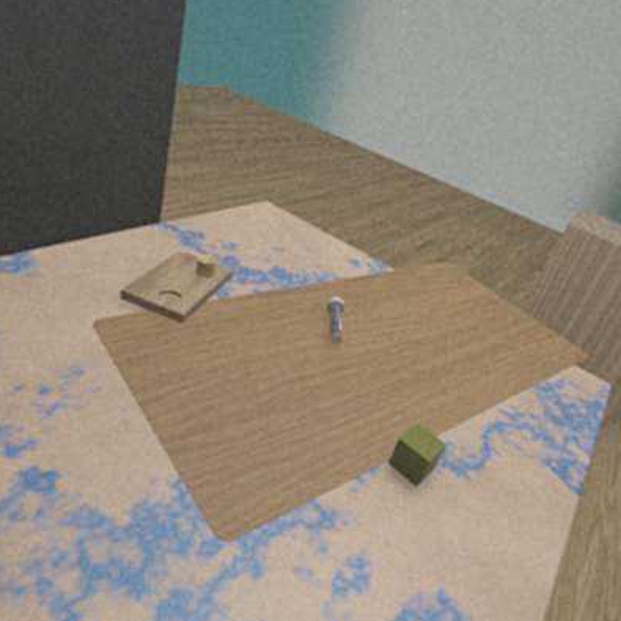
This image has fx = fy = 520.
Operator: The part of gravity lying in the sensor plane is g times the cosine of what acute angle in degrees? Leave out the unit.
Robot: 31
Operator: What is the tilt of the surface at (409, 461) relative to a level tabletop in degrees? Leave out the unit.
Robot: 90
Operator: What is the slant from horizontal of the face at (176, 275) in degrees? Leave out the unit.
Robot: 0
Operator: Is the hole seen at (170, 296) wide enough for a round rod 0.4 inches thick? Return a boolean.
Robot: true
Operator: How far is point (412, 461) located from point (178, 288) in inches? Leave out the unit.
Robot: 10.9
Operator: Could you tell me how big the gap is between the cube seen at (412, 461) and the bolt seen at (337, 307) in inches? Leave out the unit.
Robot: 5.0
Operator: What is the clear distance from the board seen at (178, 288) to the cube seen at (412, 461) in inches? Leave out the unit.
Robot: 8.8
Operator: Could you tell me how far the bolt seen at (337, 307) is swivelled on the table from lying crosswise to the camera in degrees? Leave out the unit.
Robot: 88
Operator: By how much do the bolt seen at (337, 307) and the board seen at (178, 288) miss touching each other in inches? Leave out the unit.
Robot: 4.3
